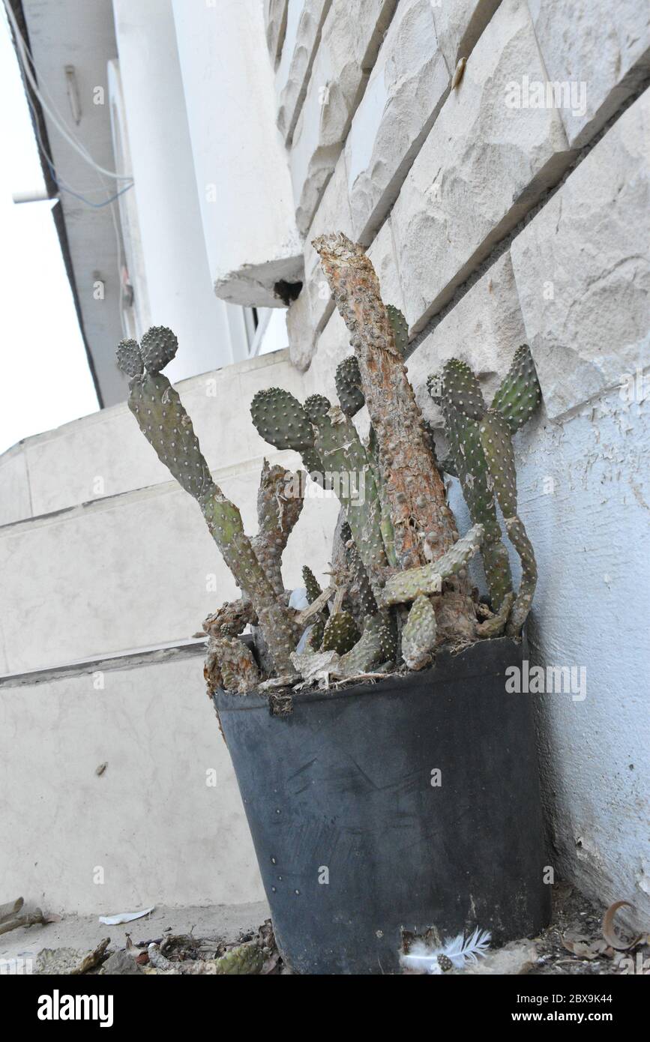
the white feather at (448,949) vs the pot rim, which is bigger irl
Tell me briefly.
It'd be the pot rim.
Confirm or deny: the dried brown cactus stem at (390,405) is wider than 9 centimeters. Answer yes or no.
no
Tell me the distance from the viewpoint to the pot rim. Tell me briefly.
The camera is 93.5 centimeters from the pot rim.
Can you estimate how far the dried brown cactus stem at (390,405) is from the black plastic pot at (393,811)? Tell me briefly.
Around 35.2 centimeters, point to point.
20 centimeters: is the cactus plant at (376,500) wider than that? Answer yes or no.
yes
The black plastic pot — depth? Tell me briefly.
The depth is 93.0 centimeters.
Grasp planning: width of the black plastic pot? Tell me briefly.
Maybe 24.2 centimeters.
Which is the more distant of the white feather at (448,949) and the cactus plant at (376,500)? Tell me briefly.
The cactus plant is more distant.
